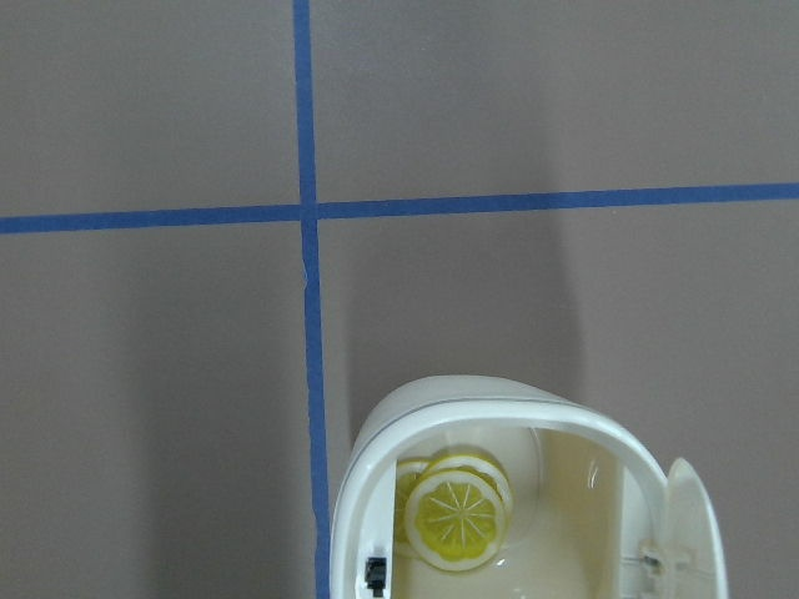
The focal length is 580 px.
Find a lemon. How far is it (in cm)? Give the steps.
Location: (456, 518)
Edges: (405, 520), (506, 520)
Apparent span = 506 - 405 = 101 px
Physical span ≈ 5.8 cm
Depth = focal length * physical span / apparent span = 580 * 5.8 / 101 = 33.3 cm
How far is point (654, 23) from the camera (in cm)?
35.9
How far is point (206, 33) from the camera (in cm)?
35.1
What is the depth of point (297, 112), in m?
0.352
